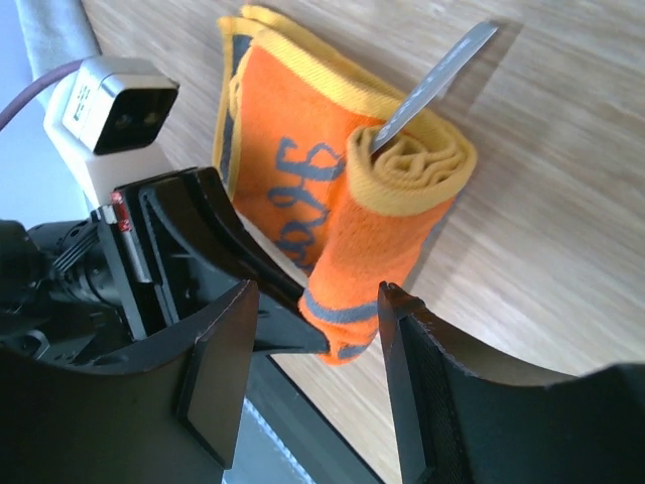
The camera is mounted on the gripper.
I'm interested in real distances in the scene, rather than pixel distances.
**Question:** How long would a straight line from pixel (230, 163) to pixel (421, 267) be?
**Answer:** 14.4 centimeters.

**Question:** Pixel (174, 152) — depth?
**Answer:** 35.7 centimeters.

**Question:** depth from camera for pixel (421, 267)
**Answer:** 20.4 centimeters.

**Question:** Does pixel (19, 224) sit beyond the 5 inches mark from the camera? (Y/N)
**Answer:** Y.

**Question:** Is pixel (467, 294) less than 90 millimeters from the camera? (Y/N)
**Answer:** N.

